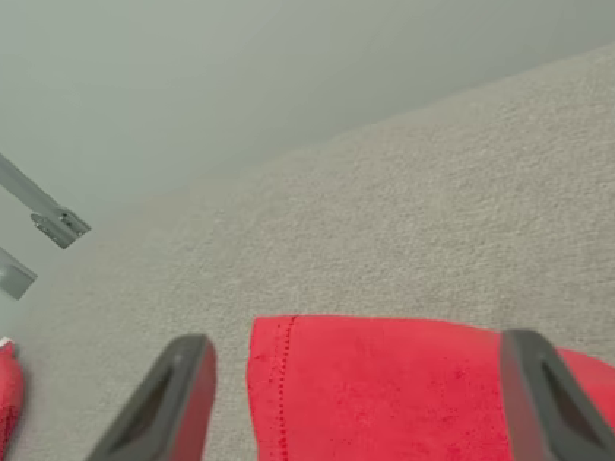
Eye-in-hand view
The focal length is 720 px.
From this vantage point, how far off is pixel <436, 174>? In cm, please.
36.2 cm
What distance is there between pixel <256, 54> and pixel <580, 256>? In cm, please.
62.8 cm
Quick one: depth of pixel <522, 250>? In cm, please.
28.1 cm
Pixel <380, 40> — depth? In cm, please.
76.0 cm
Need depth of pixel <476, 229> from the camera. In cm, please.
30.7 cm
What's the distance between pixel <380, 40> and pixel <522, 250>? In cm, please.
52.0 cm
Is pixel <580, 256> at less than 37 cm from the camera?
Yes
